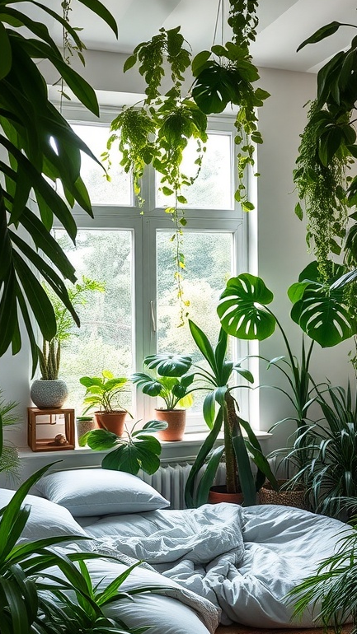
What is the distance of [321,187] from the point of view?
3208mm

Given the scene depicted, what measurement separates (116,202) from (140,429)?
138 centimetres

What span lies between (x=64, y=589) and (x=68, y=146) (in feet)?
4.59

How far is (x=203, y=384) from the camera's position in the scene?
476 centimetres

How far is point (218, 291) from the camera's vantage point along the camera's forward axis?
4.82 m

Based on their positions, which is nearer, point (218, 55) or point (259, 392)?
point (218, 55)

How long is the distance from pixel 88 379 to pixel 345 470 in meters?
1.53

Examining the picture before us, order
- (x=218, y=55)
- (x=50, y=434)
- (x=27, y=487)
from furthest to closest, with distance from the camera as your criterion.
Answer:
(x=50, y=434)
(x=218, y=55)
(x=27, y=487)

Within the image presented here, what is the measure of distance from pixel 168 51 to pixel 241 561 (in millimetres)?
2277

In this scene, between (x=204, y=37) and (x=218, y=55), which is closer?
(x=218, y=55)

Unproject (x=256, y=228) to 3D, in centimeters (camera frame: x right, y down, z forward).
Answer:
(48, -55, 468)

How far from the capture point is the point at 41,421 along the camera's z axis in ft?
14.0

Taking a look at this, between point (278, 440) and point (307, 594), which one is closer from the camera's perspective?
point (307, 594)

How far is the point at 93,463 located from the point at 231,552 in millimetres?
1115

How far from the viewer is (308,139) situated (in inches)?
118

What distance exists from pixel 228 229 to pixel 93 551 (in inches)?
98.0

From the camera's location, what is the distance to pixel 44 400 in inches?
160

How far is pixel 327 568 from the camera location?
323 cm

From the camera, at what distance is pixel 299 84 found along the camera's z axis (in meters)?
4.76

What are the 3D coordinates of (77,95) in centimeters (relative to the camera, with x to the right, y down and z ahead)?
(-16, -35, 120)

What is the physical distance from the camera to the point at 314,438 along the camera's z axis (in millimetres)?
4343

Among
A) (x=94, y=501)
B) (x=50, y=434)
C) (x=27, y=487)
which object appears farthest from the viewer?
(x=50, y=434)

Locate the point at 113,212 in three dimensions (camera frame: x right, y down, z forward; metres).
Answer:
(-0.39, -0.63, 4.56)
